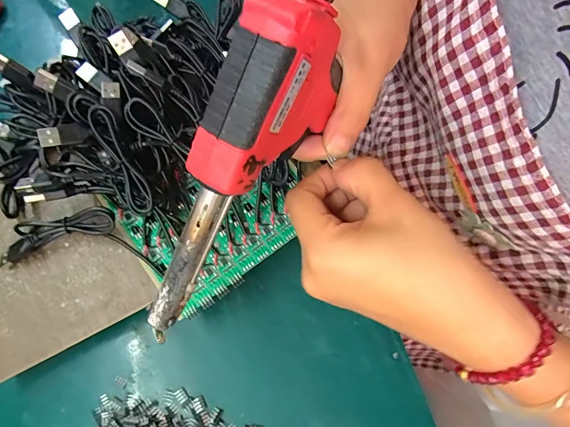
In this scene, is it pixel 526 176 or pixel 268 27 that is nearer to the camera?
pixel 268 27

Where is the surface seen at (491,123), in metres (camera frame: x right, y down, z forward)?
(0.108, -0.047, 0.205)

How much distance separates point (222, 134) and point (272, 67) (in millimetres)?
33

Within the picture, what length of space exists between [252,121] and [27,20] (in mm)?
393

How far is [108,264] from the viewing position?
281 millimetres

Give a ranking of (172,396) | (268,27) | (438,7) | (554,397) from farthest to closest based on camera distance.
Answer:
(172,396) > (438,7) > (554,397) > (268,27)

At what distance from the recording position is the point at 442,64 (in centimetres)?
22.0

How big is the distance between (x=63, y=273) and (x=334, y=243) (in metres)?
0.22

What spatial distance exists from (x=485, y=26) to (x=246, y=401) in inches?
11.06

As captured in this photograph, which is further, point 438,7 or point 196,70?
point 196,70

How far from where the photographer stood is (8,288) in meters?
0.28

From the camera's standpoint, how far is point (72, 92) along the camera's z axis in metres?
0.26

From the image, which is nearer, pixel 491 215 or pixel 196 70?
pixel 491 215

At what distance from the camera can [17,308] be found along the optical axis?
0.27 metres

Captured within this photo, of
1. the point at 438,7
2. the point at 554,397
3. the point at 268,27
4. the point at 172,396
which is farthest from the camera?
the point at 172,396

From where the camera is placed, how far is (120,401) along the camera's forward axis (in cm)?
27.5

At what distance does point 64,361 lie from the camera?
287 mm

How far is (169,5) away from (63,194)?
17.9 centimetres

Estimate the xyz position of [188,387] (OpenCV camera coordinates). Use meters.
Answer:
(-0.075, 0.135, 0.280)

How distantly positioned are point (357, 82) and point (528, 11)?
8.3 cm

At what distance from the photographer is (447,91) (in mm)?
225

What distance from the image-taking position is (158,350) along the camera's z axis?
11.35 inches

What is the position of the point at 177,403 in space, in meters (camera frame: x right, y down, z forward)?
(-0.083, 0.145, 0.275)
